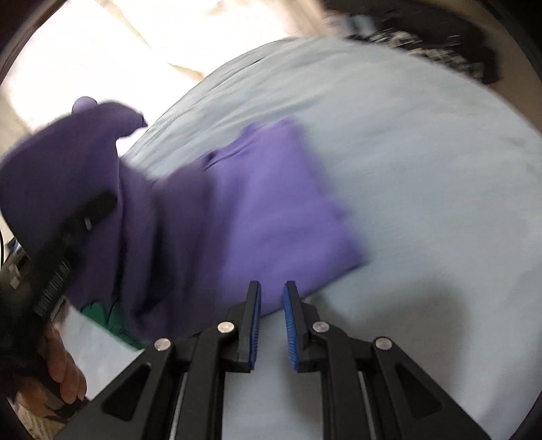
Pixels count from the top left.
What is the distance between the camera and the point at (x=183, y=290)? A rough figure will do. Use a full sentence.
In camera coordinates, the point at (x=183, y=290) has a depth of 0.19 m.

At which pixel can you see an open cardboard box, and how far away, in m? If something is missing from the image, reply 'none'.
none

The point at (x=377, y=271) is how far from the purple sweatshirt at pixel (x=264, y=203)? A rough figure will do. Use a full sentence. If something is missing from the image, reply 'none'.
Measured point to point, the purple sweatshirt at pixel (x=264, y=203) and the point at (x=377, y=271) are 0.12 m apart.

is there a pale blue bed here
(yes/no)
Yes

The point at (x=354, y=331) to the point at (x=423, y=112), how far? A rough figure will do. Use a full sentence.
The actual distance between the point at (x=354, y=331) and the point at (x=423, y=112) is close to 0.26 m.

